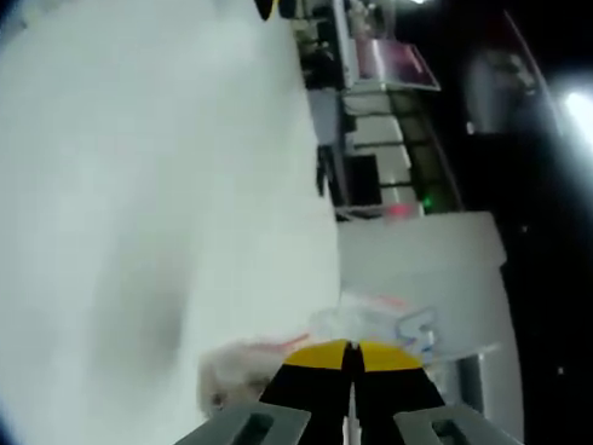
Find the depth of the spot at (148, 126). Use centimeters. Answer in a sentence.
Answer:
The spot at (148, 126) sits 14.3 cm from the camera.
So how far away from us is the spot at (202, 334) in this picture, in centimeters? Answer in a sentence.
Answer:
Along the camera's viewing axis, the spot at (202, 334) is 18.3 cm out.
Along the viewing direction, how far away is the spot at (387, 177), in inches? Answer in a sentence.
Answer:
Relative to the camera, the spot at (387, 177) sits at a depth of 160.3 in.
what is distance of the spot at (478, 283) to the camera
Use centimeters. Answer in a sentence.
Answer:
The estimated depth of the spot at (478, 283) from the camera is 238.0 cm.
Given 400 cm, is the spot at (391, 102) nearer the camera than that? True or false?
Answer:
False
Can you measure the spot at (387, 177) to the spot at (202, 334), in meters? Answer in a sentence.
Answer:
The real-world distance between the spot at (387, 177) and the spot at (202, 334) is approximately 4.290 m.
